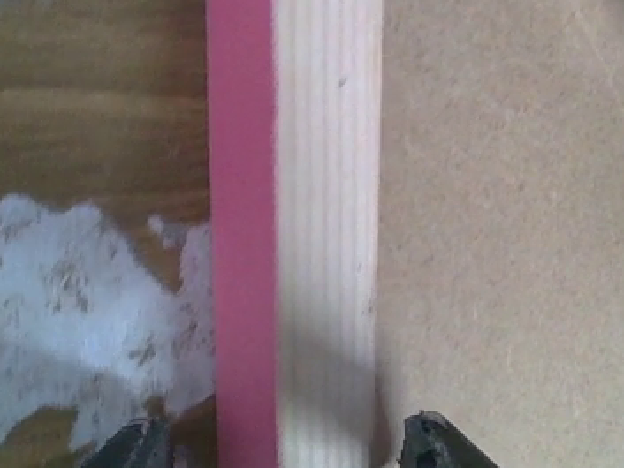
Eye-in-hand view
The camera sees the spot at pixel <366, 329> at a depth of 3.3 inches.
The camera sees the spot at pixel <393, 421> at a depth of 4.3 inches.
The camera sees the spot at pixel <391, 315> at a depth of 4.2 inches.
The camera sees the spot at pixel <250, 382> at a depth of 3.4 inches.
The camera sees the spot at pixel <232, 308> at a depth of 3.5 inches.
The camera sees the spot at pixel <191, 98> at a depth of 3.5 inches.
